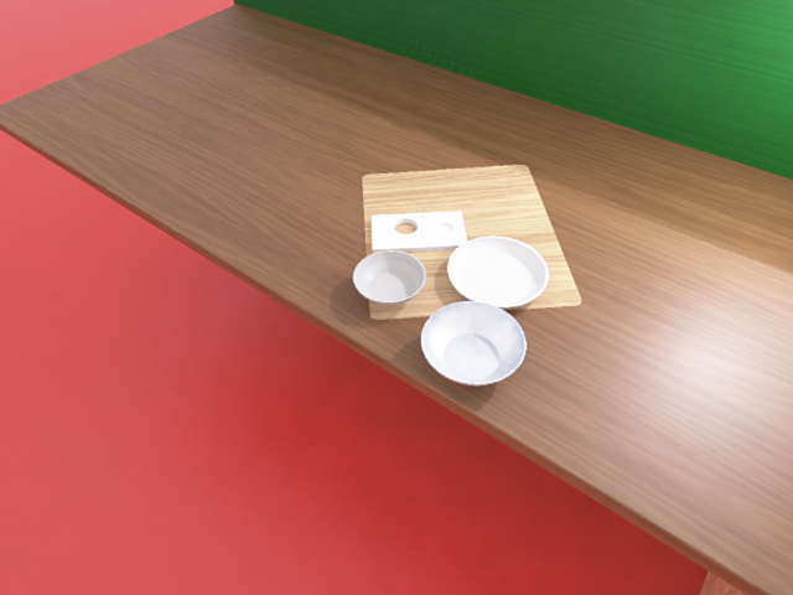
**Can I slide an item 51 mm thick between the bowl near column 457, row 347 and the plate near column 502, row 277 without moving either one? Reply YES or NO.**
NO

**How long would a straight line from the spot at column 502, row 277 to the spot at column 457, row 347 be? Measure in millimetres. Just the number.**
176

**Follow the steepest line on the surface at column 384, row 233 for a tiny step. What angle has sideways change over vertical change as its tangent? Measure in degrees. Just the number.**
90

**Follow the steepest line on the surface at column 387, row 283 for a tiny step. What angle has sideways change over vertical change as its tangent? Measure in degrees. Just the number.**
90

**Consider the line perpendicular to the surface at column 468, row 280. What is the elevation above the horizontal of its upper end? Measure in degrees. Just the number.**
89

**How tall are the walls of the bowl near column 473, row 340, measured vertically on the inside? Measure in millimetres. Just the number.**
38

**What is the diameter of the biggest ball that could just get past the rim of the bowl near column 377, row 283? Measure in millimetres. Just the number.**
114

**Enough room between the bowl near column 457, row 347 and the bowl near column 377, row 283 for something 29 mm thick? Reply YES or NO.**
YES

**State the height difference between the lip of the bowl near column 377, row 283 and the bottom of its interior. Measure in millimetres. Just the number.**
30

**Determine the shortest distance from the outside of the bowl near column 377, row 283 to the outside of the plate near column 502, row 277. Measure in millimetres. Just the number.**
42

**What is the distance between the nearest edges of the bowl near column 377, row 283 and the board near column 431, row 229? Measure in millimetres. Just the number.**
41

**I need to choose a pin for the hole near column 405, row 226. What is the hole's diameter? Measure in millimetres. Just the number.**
47

